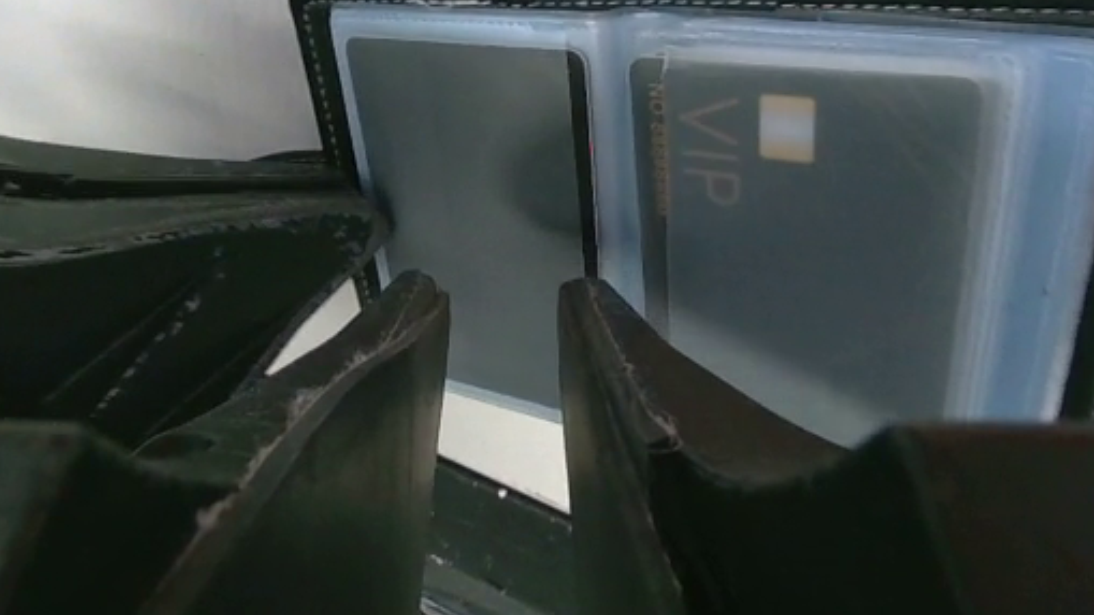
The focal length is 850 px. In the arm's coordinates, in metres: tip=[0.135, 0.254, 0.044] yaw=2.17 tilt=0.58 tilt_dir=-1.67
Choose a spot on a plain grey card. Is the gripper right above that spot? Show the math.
Plain grey card: at (480, 177)
Where the gripper would land: (567, 217)
Offset right in the picture ≈ -0.020 m
Offset up in the picture ≈ 0.004 m
Picture right, in the arm's axes = (cos(yaw), sin(yaw)) = (cos(2.17), sin(2.17)) = (-0.564, 0.826)
Picture up, in the arm's axes = (-sin(yaw), cos(yaw)) = (-0.826, -0.564)
Move = offset right × picture right + offset up × picture up = -0.020 × (-0.564, 0.826) + 0.004 × (-0.826, -0.564) = (0.008, -0.019) m
New position = tip + move = (0.135, 0.254) + (0.008, -0.019) = (0.143, 0.235) m
Distance to move = √(0.008² + (-0.019)²) = 0.021 m
Lined up (within 0.02 m)? 0.021 ≥ 0.02, so no
